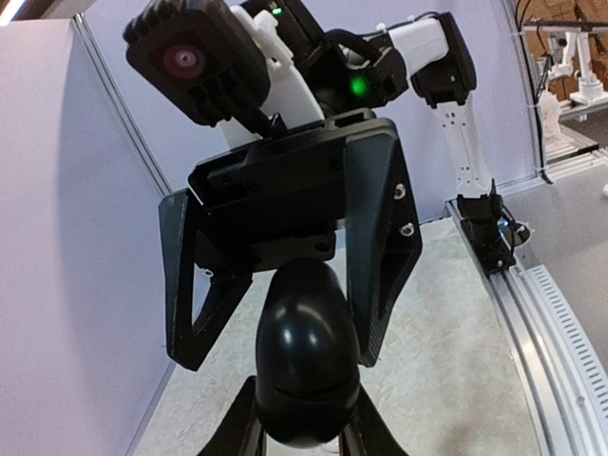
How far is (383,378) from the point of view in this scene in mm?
468

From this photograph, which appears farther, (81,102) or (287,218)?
(81,102)

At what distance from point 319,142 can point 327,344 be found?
3.39 inches

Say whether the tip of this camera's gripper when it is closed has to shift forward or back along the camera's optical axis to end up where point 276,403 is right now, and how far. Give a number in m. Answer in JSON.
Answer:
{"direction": "back", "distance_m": 0.031}

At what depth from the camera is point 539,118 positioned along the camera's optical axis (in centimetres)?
63.1

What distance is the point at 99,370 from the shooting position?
0.538 m

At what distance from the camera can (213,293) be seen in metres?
0.159

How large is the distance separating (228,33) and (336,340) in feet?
0.307

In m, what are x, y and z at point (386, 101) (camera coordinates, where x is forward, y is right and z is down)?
(0.231, 0.065, -0.094)

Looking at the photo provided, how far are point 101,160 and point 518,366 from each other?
0.969 metres

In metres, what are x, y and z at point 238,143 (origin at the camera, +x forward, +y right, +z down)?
(0.161, -0.032, -0.041)

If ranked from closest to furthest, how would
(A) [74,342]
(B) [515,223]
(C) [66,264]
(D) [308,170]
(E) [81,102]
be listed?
1. (D) [308,170]
2. (A) [74,342]
3. (C) [66,264]
4. (B) [515,223]
5. (E) [81,102]

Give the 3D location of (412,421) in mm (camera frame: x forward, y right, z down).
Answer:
(382, 158, 280)

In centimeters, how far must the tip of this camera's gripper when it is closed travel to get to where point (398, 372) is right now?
44.5

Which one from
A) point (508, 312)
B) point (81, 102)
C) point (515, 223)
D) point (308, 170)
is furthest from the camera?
point (81, 102)

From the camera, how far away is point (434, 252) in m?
0.674

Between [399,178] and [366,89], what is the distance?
0.452 ft

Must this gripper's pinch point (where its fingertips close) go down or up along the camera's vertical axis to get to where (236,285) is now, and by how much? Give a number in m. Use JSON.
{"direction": "up", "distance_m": 0.020}

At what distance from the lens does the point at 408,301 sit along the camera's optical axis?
0.590 metres

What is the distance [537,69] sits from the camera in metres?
0.574

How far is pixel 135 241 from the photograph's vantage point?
2.499ft

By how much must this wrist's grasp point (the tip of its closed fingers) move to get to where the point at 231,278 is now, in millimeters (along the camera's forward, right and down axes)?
(73, -37, -24)

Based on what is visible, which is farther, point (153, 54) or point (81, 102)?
point (81, 102)

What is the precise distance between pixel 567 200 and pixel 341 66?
70.7 centimetres

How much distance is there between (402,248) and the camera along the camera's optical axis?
13.5 cm

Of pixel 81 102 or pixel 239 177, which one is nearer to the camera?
pixel 239 177

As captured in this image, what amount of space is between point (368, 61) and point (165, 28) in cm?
17.9
